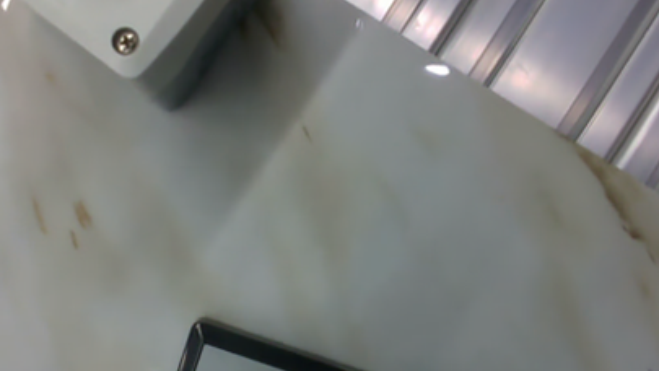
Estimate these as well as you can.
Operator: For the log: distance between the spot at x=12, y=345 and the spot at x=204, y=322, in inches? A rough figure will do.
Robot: 3in
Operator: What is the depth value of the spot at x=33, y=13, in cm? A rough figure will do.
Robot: 28cm
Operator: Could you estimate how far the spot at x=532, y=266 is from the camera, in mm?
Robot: 293mm
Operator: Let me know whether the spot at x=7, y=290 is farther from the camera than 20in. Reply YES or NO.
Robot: NO
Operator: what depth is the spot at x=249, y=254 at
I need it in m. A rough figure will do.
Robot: 0.29m
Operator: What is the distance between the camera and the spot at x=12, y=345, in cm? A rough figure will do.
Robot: 28cm
